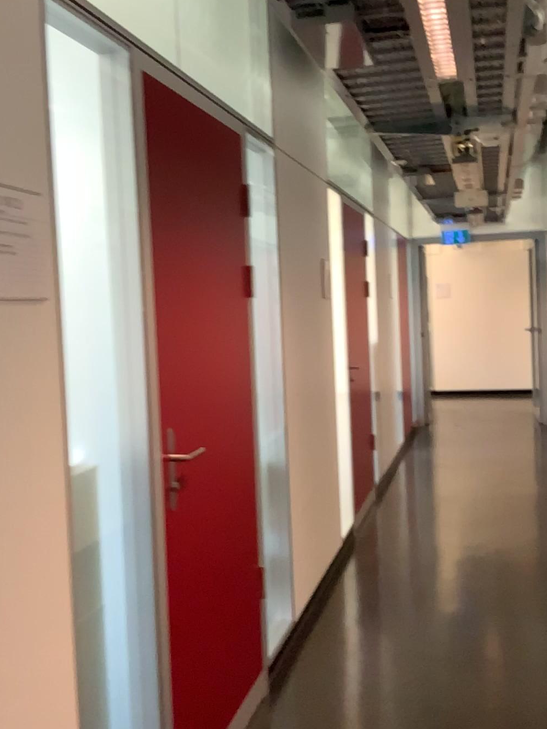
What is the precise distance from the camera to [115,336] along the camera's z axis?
7.59 ft

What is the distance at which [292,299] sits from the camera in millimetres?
4126

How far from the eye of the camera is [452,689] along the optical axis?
3.26 m

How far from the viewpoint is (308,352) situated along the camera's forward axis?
14.3ft

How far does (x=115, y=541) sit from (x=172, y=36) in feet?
7.75

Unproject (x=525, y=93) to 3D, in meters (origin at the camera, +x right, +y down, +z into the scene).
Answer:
(1.06, -1.14, 3.64)

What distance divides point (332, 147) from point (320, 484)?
1.86 metres

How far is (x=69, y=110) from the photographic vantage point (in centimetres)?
218

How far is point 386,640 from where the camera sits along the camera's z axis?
3761mm

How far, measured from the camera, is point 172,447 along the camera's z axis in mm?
2539

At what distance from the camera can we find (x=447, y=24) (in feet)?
8.24

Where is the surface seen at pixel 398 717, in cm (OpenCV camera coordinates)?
(43, 123, 308)

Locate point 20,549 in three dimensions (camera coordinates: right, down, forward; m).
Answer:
(-0.48, 0.35, 1.69)

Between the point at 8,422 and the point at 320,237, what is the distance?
3149mm

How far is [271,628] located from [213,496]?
0.93 m

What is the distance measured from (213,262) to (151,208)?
0.56m

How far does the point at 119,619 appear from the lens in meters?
2.32

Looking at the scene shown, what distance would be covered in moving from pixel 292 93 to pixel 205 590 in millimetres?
2542
